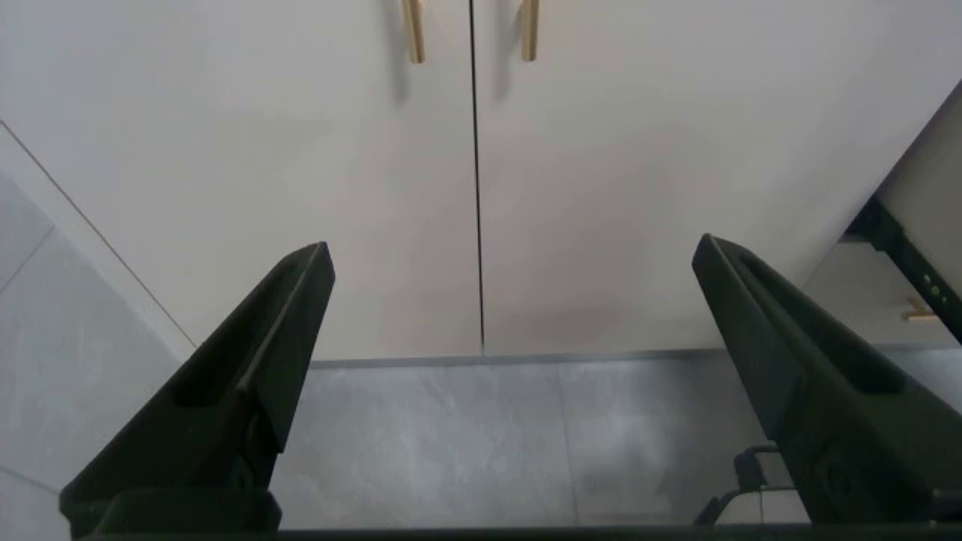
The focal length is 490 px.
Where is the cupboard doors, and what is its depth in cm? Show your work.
Location: (603, 179)
Endpoints: (480, 177), (881, 177)
Span in pixels = 881 − 480 = 401 px
Physical span ≈ 39.0 cm
Depth = focal length × physical span ÷ span in pixels = 490 × 39.0 ÷ 401 = 47.7 cm
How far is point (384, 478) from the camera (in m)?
0.659
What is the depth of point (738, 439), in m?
0.703
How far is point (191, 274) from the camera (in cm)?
52.5
